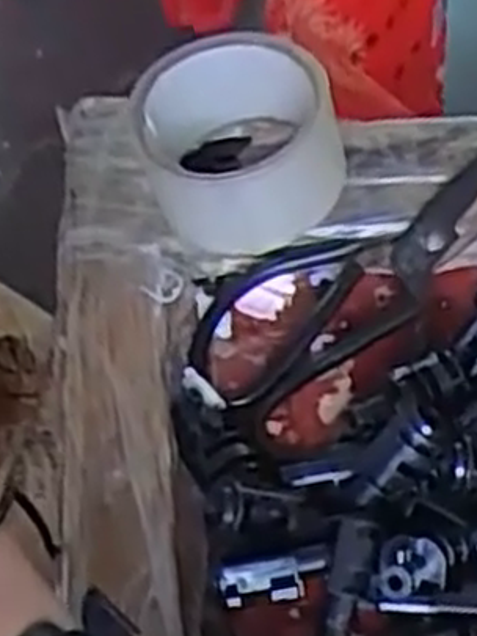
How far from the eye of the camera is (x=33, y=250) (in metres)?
1.53

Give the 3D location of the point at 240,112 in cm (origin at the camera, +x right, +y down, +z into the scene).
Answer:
(0.2, -9.6, 55.7)

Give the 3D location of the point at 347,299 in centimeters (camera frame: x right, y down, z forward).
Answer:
(5.1, -0.9, 53.7)

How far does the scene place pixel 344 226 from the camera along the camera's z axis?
1.725 feet

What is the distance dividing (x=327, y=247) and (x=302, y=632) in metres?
0.17

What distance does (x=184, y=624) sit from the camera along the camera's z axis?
0.43 metres

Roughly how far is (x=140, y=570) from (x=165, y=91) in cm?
22.7

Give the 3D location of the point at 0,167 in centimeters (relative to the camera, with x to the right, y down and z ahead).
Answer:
(-30.9, -19.5, 158.1)

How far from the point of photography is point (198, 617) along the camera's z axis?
17.21 inches

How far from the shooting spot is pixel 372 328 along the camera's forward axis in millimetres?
506

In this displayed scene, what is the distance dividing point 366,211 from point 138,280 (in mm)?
108

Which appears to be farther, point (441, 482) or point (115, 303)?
point (115, 303)

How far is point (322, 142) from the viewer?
51.2 cm

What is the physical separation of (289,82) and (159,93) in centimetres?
6.0

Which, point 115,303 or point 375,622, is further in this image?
point 115,303

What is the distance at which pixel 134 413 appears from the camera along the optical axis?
49.1 centimetres

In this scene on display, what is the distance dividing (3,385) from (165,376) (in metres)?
0.54

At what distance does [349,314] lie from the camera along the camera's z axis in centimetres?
54.2

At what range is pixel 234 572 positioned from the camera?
0.44 meters

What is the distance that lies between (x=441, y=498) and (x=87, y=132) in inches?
10.22

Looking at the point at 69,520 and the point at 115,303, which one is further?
the point at 115,303
